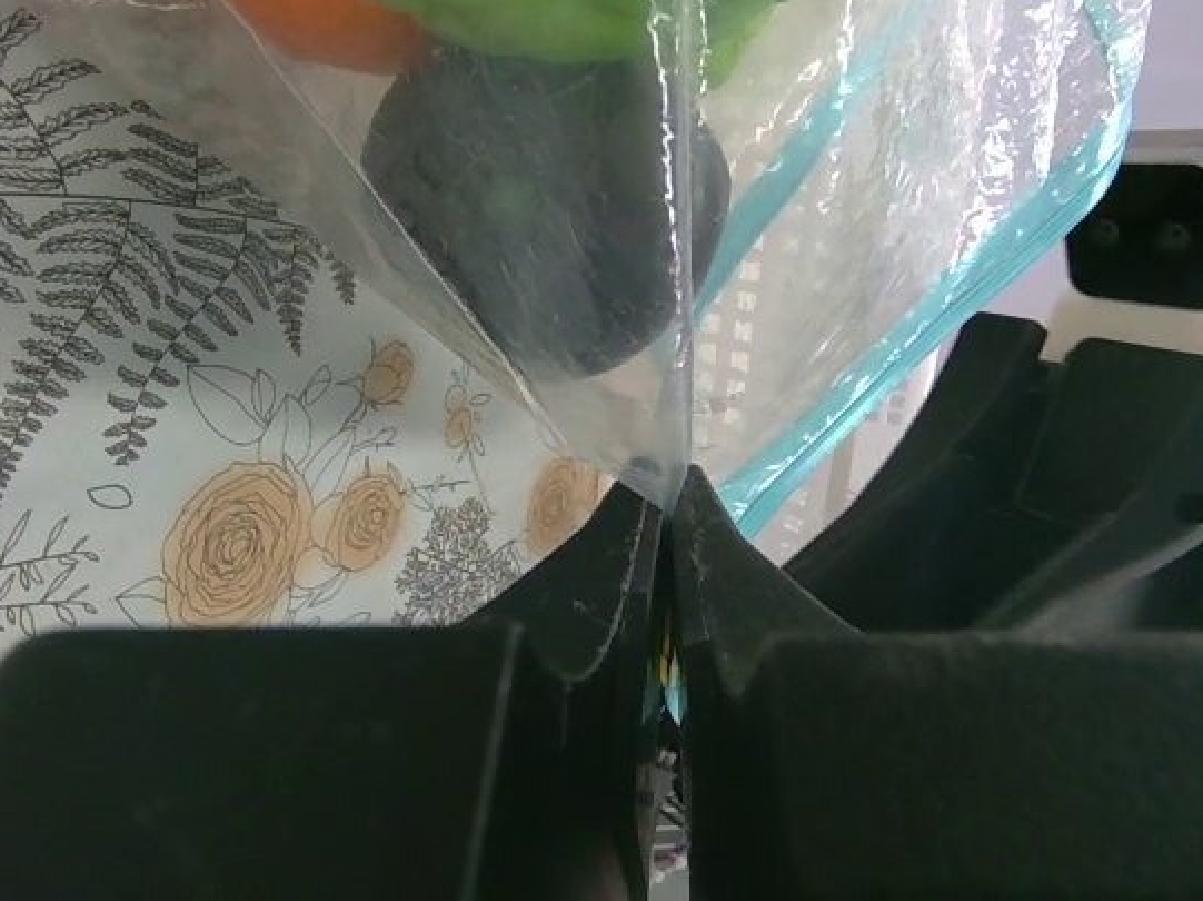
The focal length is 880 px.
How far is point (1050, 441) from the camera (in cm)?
21.9
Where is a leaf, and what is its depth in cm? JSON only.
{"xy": [219, 390], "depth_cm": 18.0}
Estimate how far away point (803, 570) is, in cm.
18.5
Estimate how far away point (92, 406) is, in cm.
15.5
